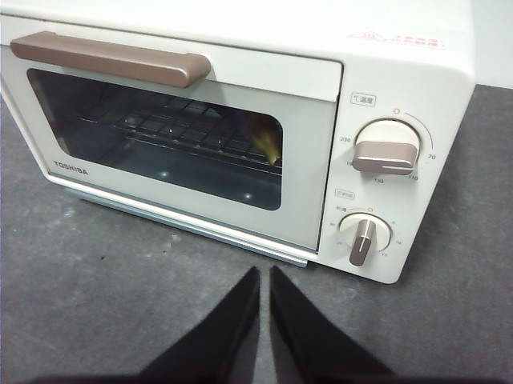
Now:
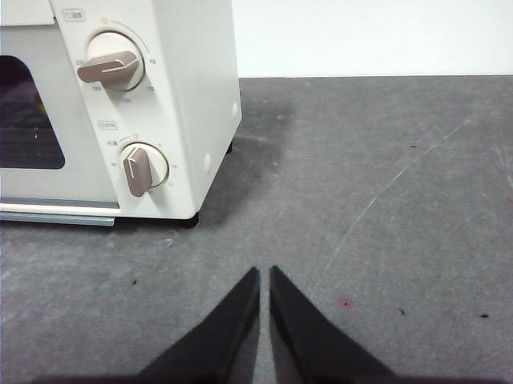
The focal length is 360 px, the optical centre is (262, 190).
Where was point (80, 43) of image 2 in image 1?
[356, 124]
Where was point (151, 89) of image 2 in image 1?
[415, 178]
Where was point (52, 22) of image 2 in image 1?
[334, 99]
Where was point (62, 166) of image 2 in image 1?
[275, 209]
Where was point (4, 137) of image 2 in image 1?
[227, 174]
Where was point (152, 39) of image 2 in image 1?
[445, 138]
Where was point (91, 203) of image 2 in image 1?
[288, 242]
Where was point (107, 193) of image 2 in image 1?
[309, 239]
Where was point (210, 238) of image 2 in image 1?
[395, 298]
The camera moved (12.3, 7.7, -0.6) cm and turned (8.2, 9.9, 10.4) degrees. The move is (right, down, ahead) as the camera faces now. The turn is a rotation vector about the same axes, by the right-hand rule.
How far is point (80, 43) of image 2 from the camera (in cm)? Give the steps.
Same point in image 1: (356, 124)
Lens distortion: small
With the camera's turn undone = (356, 124) rotated by (-8.2, -9.9, -10.4) degrees = (283, 168)
Shift in x = 283 - 80 = 203 px
Pixels from centre = 283 - 262 = 21 px
Depth = (focal length * move right - pixels from centre * move ahead) / shift = (360 * 12.3 - 21 * (-0.6)) / 203 = (4428 - (-12.6)) / 203 = 4440.6 / 203 = 21.9 cm
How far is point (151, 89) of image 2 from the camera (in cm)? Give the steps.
Same point in image 1: (415, 178)
Lens distortion: small
With the camera's turn undone = (415, 178) rotated by (-8.2, -9.9, -10.4) degrees = (346, 208)
Shift in x = 346 - 151 = 195 px
Pixels from centre = 346 - 262 = 84 px
Depth = (focal length * move right - pixels from centre * move ahead) / shift = (360 * 12.3 - 84 * (-0.6)) / 195 = (4428 - (-50.4)) / 195 = 4478.4 / 195 = 23.0 cm
